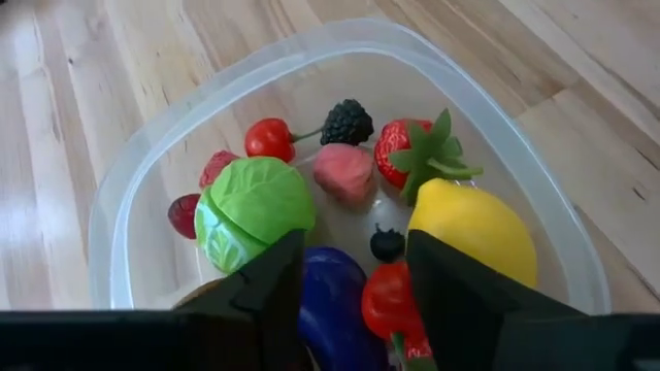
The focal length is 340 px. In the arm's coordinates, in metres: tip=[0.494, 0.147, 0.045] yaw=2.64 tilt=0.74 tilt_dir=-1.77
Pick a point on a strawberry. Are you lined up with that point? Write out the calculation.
Strawberry: pixel (405, 153)
Going straight down, the gripper lands at: (380, 262)
Error right in the image ≈ 0.016 m
Error up in the image ≈ 0.037 m
Image right, in the arm's axes = (cos(yaw), sin(yaw)) = (cos(2.64), sin(2.64)) = (-0.877, 0.481)
Image up, in the arm's axes = (-sin(yaw), cos(yaw)) = (-0.481, -0.877)
Move = error right × image right + error up × image up = 0.016 × (-0.877, 0.481) + 0.037 × (-0.481, -0.877) = (-0.032, -0.025) m
Goal = tip + move = (0.494, 0.147) + (-0.032, -0.025) = (0.462, 0.122) m
Distance to move = √((-0.032)² + (-0.025)²) = 0.041 m
Lined up (within 0.02 m)? 0.041 ≥ 0.02, so no
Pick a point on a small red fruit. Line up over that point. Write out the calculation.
Small red fruit: pixel (389, 299)
Going straight down, the gripper lands at: (380, 262)
Error right in the image ≈ 0.007 m
Error up in the image ≈ -0.017 m
Image right, in the arm's axes = (cos(yaw), sin(yaw)) = (cos(2.64), sin(2.64)) = (-0.877, 0.481)
Image up, in the arm's axes = (-sin(yaw), cos(yaw)) = (-0.481, -0.877)
Move = error right × image right + error up × image up = 0.007 × (-0.877, 0.481) + (-0.017) × (-0.481, -0.877) = (0.002, 0.018) m
Goal = tip + move = (0.494, 0.147) + (0.002, 0.018) = (0.496, 0.165) m
Distance to move = √(0.002² + 0.018²) = 0.018 m
Lined up before moving (within 0.02 m)? 0.018 < 0.02, so yes
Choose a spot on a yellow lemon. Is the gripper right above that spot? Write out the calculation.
Yellow lemon: pixel (473, 232)
Going straight down, the gripper lands at: (380, 262)
Error right in the image ≈ 0.036 m
Error up in the image ≈ 0.004 m
Image right, in the arm's axes = (cos(yaw), sin(yaw)) = (cos(2.64), sin(2.64)) = (-0.877, 0.481)
Image up, in the arm's axes = (-sin(yaw), cos(yaw)) = (-0.481, -0.877)
Move = error right × image right + error up × image up = 0.036 × (-0.877, 0.481) + 0.004 × (-0.481, -0.877) = (-0.033, 0.014) m
Goal = tip + move = (0.494, 0.147) + (-0.033, 0.014) = (0.461, 0.161) m
Distance to move = √((-0.033)² + 0.014²) = 0.036 m
Lined up (within 0.02 m)? 0.036 ≥ 0.02, so no
